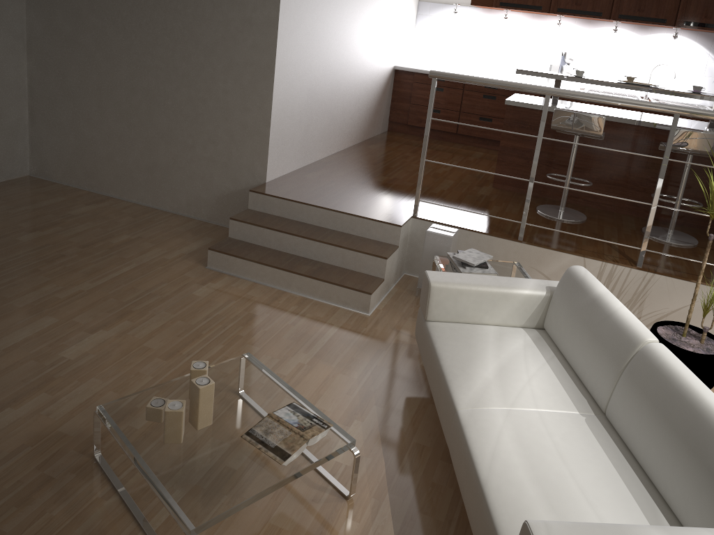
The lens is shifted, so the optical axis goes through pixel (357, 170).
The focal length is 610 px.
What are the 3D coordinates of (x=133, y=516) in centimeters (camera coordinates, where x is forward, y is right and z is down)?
(219, -80, 124)

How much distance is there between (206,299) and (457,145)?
4051mm

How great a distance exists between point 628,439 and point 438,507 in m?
0.77

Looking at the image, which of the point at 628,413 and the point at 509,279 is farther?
the point at 509,279

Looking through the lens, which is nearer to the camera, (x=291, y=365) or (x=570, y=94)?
(x=291, y=365)

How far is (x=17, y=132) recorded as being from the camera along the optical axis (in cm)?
552

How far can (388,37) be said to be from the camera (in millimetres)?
6858

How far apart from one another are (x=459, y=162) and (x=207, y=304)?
332 cm

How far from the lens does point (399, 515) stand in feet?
7.63

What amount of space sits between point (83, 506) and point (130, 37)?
3736 millimetres

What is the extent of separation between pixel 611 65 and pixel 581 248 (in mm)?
3642

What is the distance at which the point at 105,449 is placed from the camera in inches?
97.7

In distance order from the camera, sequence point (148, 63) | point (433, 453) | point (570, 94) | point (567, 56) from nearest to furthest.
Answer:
point (433, 453) → point (570, 94) → point (148, 63) → point (567, 56)

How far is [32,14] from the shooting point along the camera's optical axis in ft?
17.5

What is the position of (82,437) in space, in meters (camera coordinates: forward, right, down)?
(2.54, -1.14, 1.11)

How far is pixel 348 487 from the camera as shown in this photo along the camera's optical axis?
7.98ft

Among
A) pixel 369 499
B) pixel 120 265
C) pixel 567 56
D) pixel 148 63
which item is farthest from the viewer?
pixel 567 56

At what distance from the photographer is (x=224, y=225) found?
5026mm

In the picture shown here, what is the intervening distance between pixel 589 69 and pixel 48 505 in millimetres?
6668

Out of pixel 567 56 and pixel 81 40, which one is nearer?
pixel 81 40

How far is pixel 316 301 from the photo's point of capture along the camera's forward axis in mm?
3936

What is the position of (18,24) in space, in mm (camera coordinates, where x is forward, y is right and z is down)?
(5317, -2948, -1271)

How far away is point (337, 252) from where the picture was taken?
4120 mm
